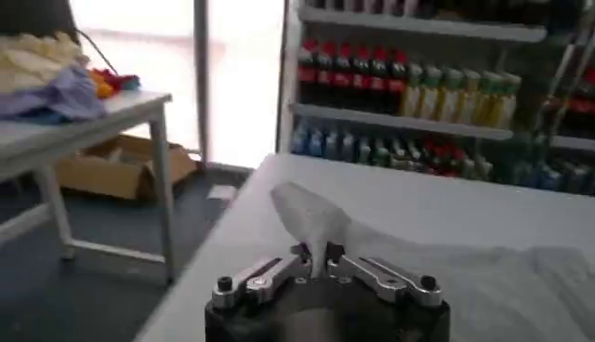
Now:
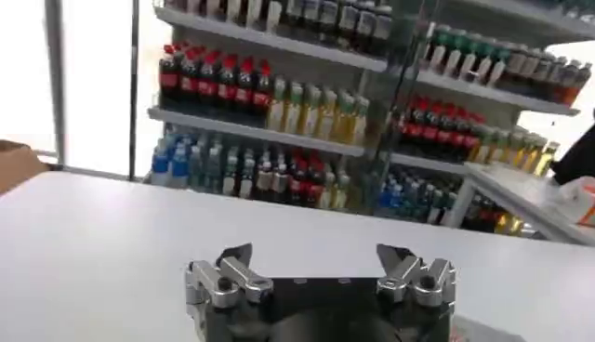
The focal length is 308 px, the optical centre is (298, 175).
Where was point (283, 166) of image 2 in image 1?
[417, 154]
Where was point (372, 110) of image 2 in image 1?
[523, 88]
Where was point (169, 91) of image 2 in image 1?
[308, 86]
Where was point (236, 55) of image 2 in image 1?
[368, 45]
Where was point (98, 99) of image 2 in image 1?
[232, 102]
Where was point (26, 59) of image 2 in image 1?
[180, 73]
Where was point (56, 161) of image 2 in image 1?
[200, 158]
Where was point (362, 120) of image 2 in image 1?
[510, 100]
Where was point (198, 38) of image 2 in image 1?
[326, 34]
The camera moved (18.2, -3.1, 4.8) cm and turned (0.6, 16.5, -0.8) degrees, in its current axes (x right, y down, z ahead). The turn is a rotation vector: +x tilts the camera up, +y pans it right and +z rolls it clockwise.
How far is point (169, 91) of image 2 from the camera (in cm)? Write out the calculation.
Match in image 1: (308, 86)
Lens distortion: small
Without the rotation = (308, 86) rotated by (-0.6, -16.5, 0.8) degrees = (219, 86)
Disparity in x = 219 - 169 = 50 px
Pixels from centre = 219 - 298 = -79 px
Depth = (focal length * move right - pixels from centre * move ahead) / disparity = (308 * 18.2 - (-79) * 4.8) / 50 = (5605.6 - (-379.2)) / 50 = 5984.8 / 50 = 119.7 cm
